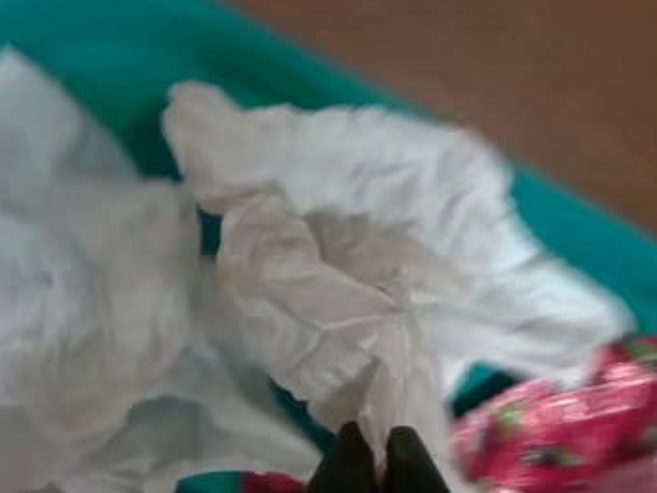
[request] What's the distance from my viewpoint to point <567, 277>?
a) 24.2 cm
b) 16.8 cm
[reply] b
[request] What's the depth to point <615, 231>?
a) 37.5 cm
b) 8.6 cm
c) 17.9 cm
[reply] c
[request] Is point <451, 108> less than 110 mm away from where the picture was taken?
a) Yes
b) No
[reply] b
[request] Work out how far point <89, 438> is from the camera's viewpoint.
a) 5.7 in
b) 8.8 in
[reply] a
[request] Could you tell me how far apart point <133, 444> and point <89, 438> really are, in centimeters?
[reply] 1.0 cm.
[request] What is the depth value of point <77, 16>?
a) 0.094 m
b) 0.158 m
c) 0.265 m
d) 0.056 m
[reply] b
